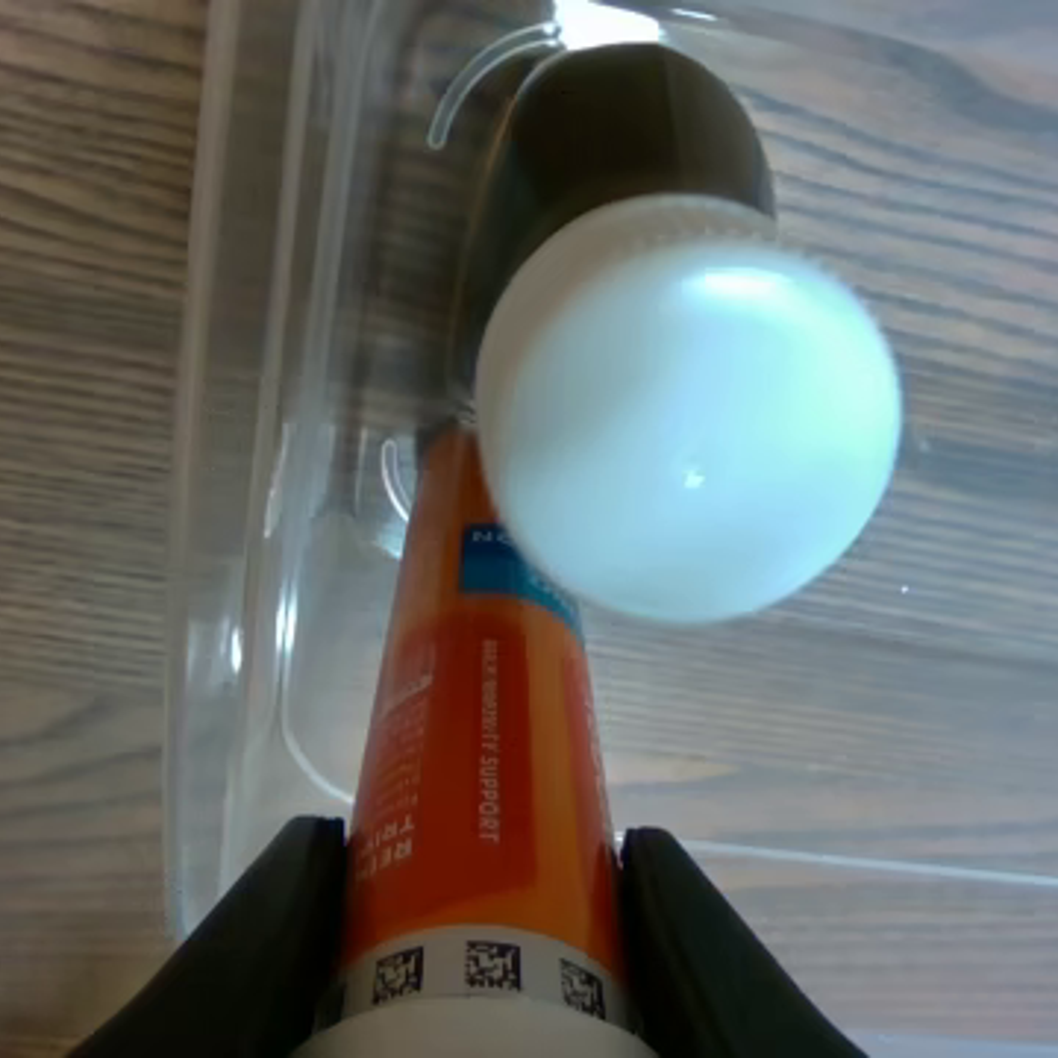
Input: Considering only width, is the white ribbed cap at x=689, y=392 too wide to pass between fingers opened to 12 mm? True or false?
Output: True.
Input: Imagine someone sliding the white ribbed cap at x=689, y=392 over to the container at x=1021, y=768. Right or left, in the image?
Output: right
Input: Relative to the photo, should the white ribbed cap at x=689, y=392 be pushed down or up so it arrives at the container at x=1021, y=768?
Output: down
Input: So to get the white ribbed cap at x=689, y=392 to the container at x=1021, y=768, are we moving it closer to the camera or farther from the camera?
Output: farther
